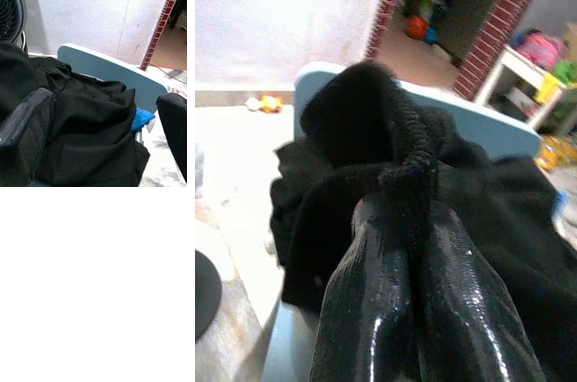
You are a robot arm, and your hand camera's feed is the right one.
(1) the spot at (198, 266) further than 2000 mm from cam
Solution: No.
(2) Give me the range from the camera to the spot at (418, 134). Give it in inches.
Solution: Approximately 3.0 in.
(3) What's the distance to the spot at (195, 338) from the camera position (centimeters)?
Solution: Approximately 67.7 cm.
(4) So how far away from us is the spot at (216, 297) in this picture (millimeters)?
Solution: Approximately 745 mm.
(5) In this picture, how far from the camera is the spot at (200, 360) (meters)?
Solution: Approximately 0.672 m.
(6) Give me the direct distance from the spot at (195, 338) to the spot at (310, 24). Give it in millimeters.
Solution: Approximately 1057 mm.
